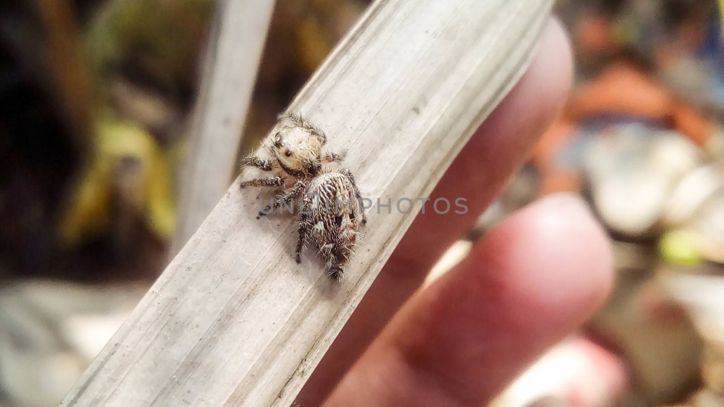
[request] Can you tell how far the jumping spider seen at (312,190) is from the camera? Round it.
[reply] 4 cm
